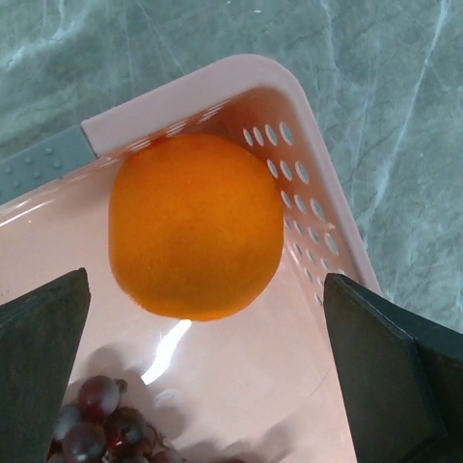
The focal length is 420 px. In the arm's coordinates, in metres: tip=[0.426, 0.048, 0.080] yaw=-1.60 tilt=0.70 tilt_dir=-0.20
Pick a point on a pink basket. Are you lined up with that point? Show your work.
Pink basket: pixel (239, 370)
Going straight down, the gripper lands at: (206, 282)
Gap right in the image: about 0.025 m
Gap up in the image: about -0.076 m
Image right, in the arm's axes = (cos(yaw), sin(yaw)) = (cos(-1.60), sin(-1.60)) = (-0.029, -1.000)
Image up, in the arm's axes = (-sin(yaw), cos(yaw)) = (1.000, -0.029)
Move = gap right * image right + gap up * image up = 0.025 * (-0.029, -1.000) + (-0.076) * (1.000, -0.029) = (-0.077, -0.023) m
Goal = tip + move = (0.426, 0.048) + (-0.077, -0.023) = (0.349, 0.025) m
Length of the move = sqrt((-0.077)^2 + (-0.023)^2) = 0.080 m
Lined up (within 0.02 m)? 0.080 >= 0.02, so no
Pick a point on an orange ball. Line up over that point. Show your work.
Orange ball: pixel (196, 207)
Going straight down, the gripper lands at: (206, 282)
Gap right in the image: about -0.004 m
Gap up in the image: about 0.027 m
Image right, in the arm's axes = (cos(yaw), sin(yaw)) = (cos(-1.60), sin(-1.60)) = (-0.029, -1.000)
Image up, in the arm's axes = (-sin(yaw), cos(yaw)) = (1.000, -0.029)
Move = gap right * image right + gap up * image up = -0.004 * (-0.029, -1.000) + 0.027 * (1.000, -0.029) = (0.027, 0.003) m
Goal = tip + move = (0.426, 0.048) + (0.027, 0.003) = (0.453, 0.051) m
Length of the move = sqrt(0.027^2 + 0.003^2) = 0.027 m
Already lined up (within 0.02 m)? 0.027 >= 0.02, so no
